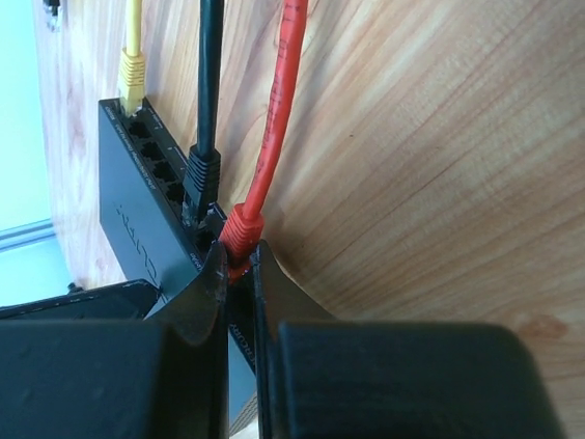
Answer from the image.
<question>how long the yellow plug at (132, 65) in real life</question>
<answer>Somewhere around 2.9 cm.</answer>
